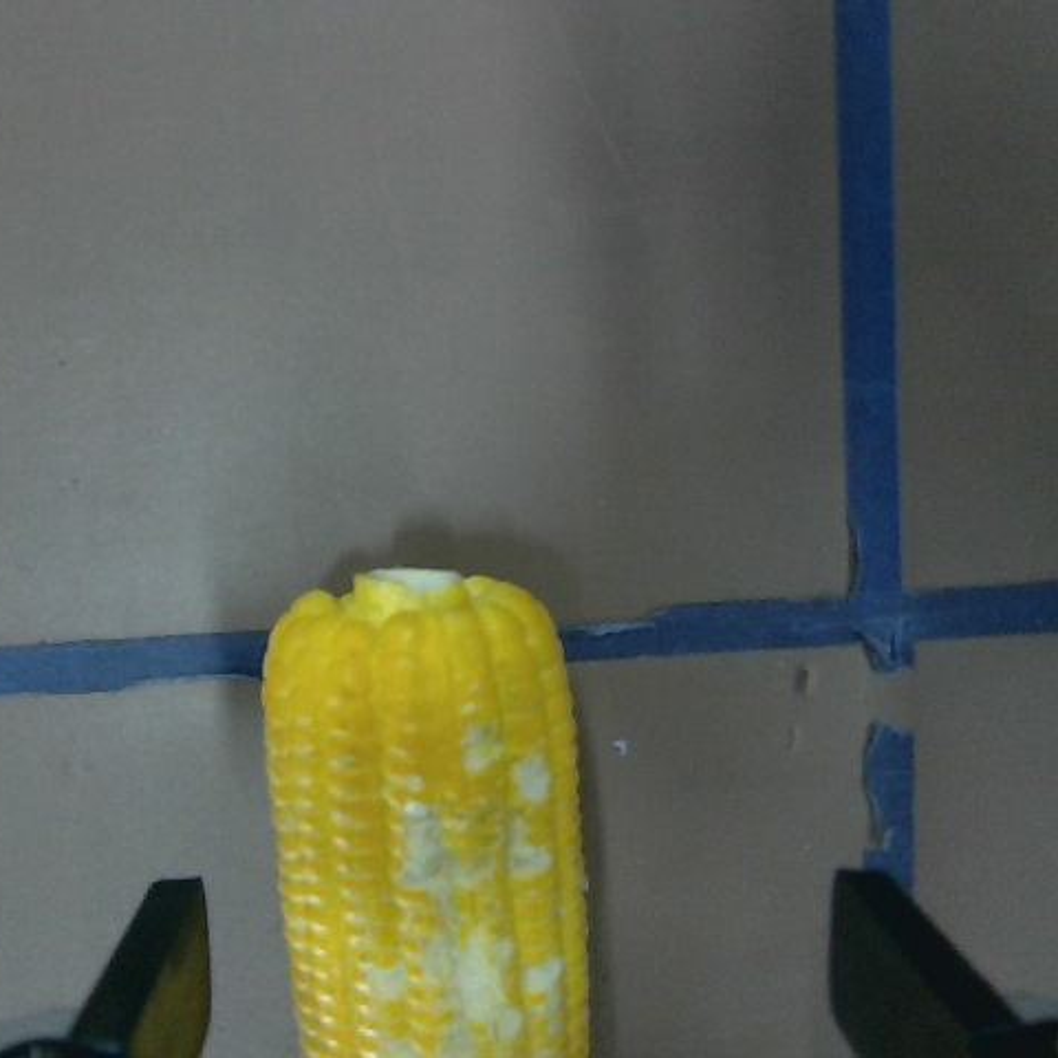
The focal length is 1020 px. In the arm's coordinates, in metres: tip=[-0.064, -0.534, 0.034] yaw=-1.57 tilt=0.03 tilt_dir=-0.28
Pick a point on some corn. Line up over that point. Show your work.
Corn: pixel (417, 704)
Where the gripper would land: (510, 899)
Offset right in the picture: about -0.014 m
Offset up in the picture: about 0.034 m
Picture right, in the arm's axes = (cos(yaw), sin(yaw)) = (cos(-1.57), sin(-1.57)) = (0.001, -1.000)
Picture up, in the arm's axes = (-sin(yaw), cos(yaw)) = (1.000, 0.001)
Move = offset right * picture right + offset up * picture up = -0.014 * (0.001, -1.000) + 0.034 * (1.000, 0.001) = (0.034, 0.014) m
Target = tip + move = (-0.064, -0.534) + (0.034, 0.014) = (-0.030, -0.520) m
Length of the move = sqrt(0.034^2 + 0.014^2) = 0.037 m
Lined up already (within 0.02 m)? 0.037 >= 0.02, so no
